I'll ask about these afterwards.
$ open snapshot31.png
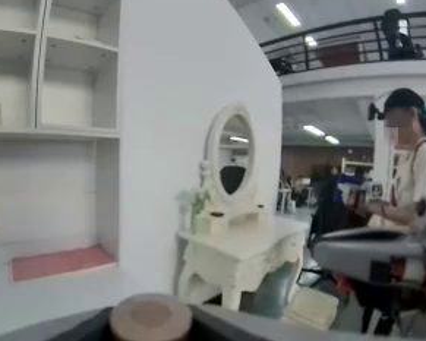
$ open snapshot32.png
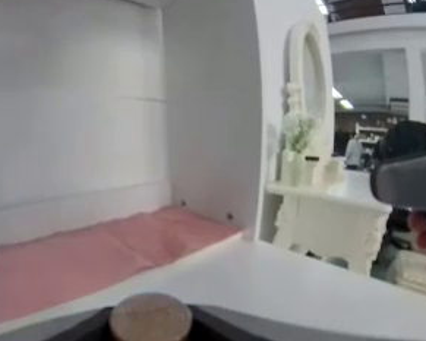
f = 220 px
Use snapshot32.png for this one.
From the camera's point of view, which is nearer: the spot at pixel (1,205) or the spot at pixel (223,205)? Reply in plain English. Looks like the spot at pixel (1,205).
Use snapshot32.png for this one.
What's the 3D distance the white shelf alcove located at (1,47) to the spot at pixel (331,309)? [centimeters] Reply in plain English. About 59 cm apart.
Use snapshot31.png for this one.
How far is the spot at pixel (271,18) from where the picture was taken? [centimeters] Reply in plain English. Its depth is about 402 cm.
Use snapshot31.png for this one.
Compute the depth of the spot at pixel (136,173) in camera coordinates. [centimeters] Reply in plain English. Somewhere near 102 cm.
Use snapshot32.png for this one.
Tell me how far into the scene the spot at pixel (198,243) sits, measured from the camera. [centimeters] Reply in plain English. 33 cm from the camera.
